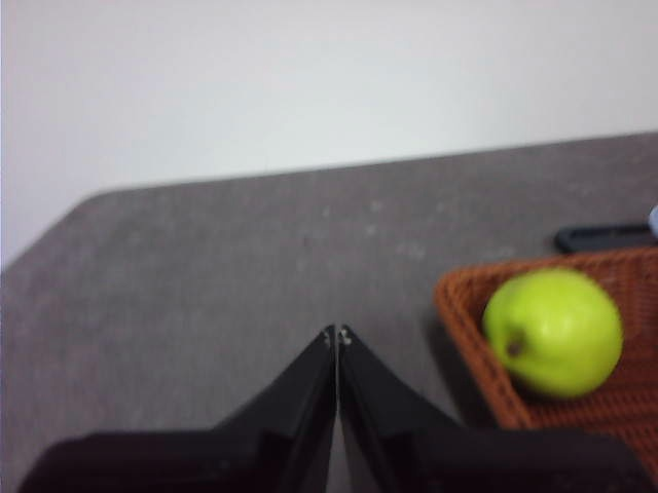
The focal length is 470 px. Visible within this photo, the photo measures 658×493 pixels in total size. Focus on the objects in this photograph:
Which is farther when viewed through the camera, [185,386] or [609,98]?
[609,98]

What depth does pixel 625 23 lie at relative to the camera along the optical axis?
70.2 cm

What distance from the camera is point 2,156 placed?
69.3 cm

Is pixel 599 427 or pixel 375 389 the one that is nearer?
pixel 375 389

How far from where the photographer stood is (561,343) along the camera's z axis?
0.24 meters

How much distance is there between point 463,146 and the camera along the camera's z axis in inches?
30.22

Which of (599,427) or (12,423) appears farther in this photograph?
(12,423)

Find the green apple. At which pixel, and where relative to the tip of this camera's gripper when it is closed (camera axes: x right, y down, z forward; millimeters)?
(554, 331), offset (113, 17, 110)

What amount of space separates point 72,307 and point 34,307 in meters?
0.04

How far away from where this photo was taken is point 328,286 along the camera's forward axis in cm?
43.4

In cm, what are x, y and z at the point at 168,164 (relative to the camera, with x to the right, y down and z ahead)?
(-26.2, -12.8, 72.7)

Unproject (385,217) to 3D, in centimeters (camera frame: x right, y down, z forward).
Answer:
(5.8, -3.6, 56.4)

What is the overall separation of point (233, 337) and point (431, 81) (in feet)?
1.71

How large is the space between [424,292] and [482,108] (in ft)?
1.47

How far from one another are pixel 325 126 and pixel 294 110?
0.176 ft

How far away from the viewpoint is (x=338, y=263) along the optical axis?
471 millimetres

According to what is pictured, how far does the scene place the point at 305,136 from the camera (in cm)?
73.0

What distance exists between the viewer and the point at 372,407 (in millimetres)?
86
